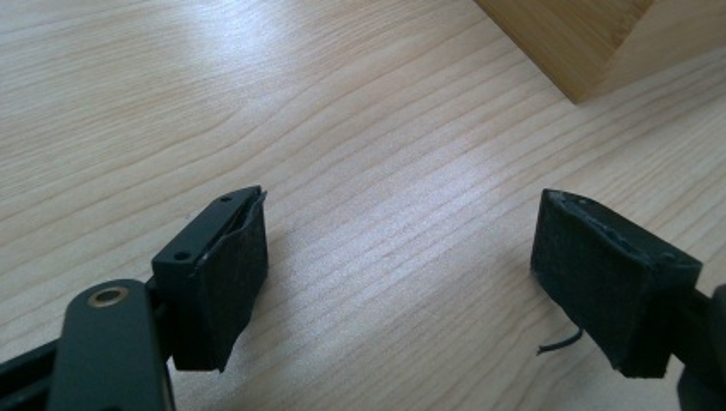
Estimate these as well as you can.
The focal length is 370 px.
(1) hey which is further back, the point at x=216, y=266 or the point at x=475, y=329
Solution: point at x=475, y=329
(2) hey which is further back, the point at x=528, y=204 or the point at x=190, y=60
Solution: point at x=190, y=60
(3) hey which is further back, the point at x=701, y=101 or the point at x=173, y=257
Solution: point at x=701, y=101
(4) what depth is the point at x=60, y=100 at
[millimeters] No need to be exact.
Solution: 131
(5) Please estimate how far the point at x=528, y=204 lies from the point at x=60, y=100. [millimeters] No need to be exact.
Solution: 164
